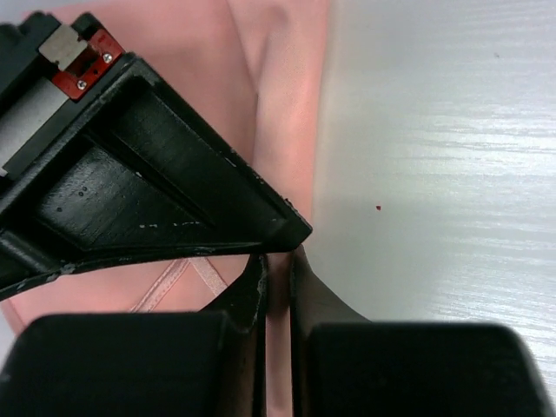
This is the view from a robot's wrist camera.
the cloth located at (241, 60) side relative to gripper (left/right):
left
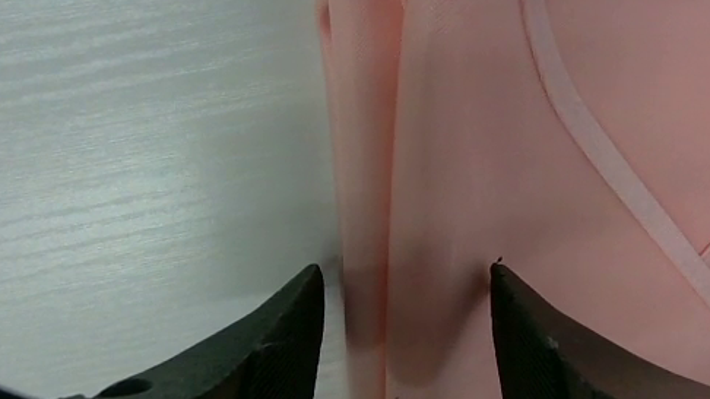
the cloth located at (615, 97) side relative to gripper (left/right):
right
